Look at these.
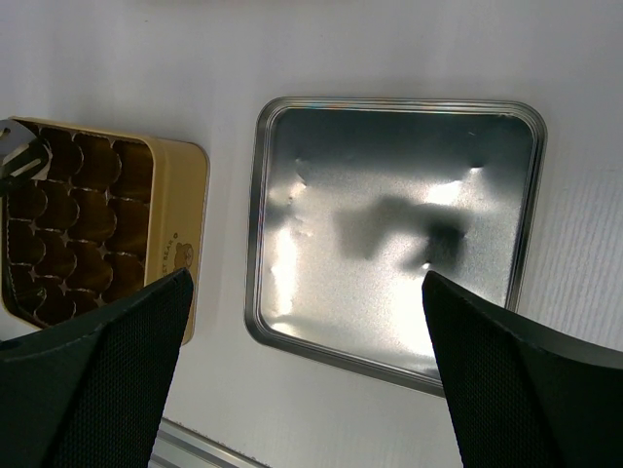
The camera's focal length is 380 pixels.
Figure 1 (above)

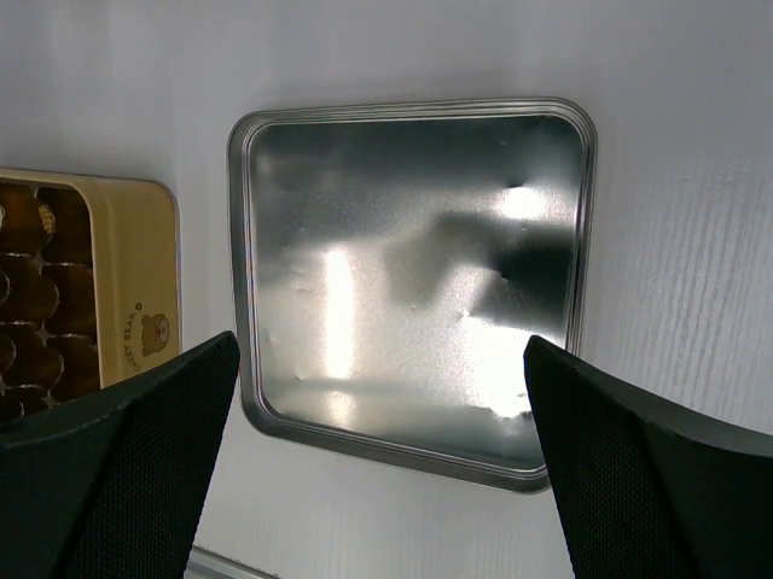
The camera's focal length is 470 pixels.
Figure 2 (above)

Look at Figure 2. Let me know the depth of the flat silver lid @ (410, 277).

I'd estimate 24.4 centimeters.

